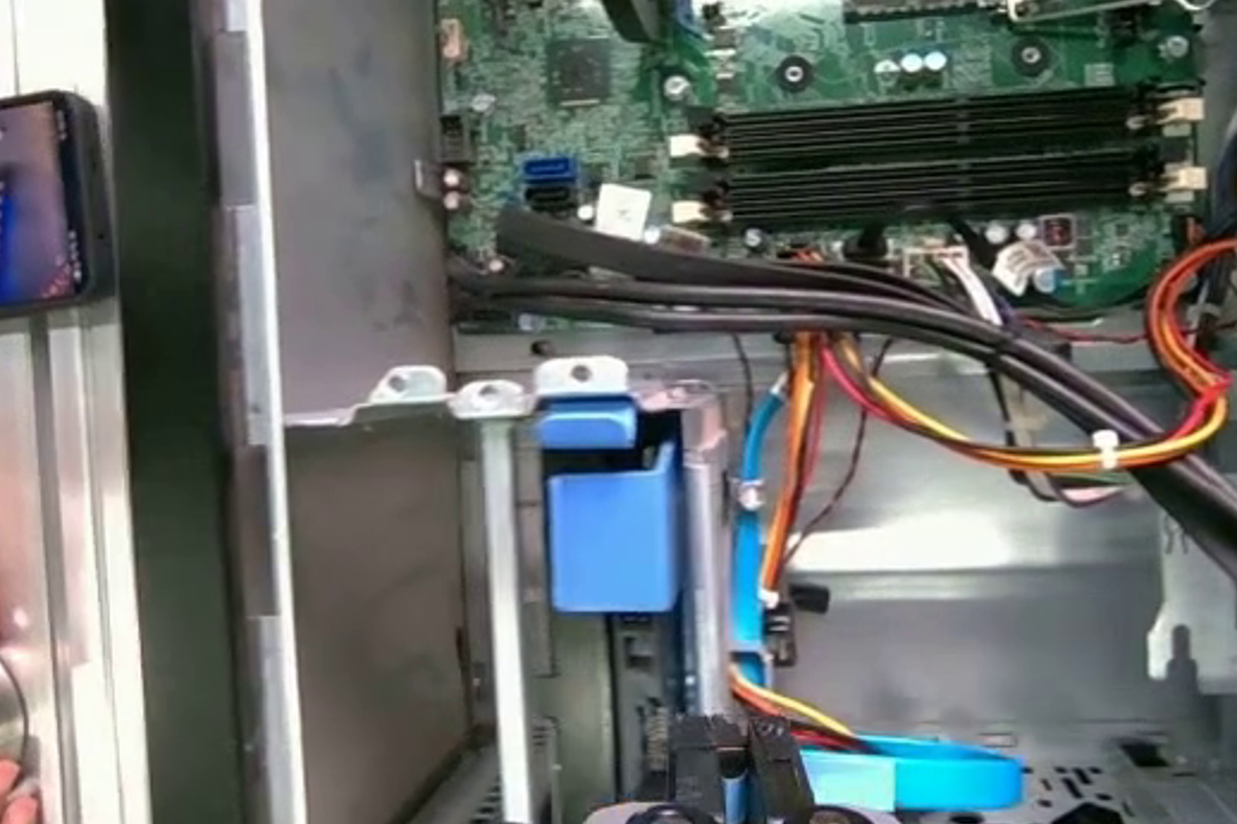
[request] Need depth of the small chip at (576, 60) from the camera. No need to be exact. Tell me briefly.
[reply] The estimated depth of the small chip at (576, 60) from the camera is 32 centimeters.
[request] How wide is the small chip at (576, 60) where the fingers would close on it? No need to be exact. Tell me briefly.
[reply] Measured across, the small chip at (576, 60) comes to 2 centimeters.
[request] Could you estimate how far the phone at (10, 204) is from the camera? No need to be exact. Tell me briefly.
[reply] The phone at (10, 204) has a depth from the camera of 35 centimeters.
